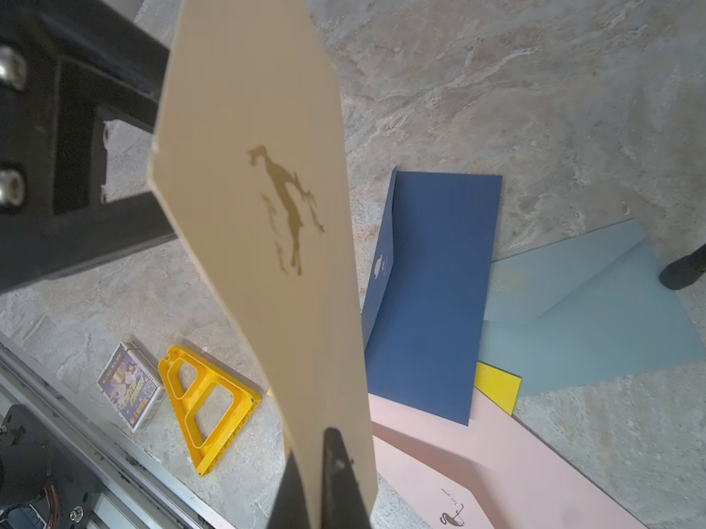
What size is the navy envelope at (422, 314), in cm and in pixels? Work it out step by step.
Real size ≈ 22.2 cm
Edges: (410, 406), (443, 173)
Size in pixels = √((443 - 410)² + (406 - 173)²) = 235 px
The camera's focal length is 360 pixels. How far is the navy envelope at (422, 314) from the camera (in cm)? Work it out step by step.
Depth = focal length × real size / size in pixels = 360 × 22.2 / 235 = 34.0 cm
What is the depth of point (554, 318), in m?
0.317
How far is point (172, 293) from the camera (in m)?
0.479
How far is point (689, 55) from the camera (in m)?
0.333
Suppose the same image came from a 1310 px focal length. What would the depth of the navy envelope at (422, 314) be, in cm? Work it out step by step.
Depth = focal length × real size / size in pixels = 1310 × 22.2 / 235 = 123.8 cm
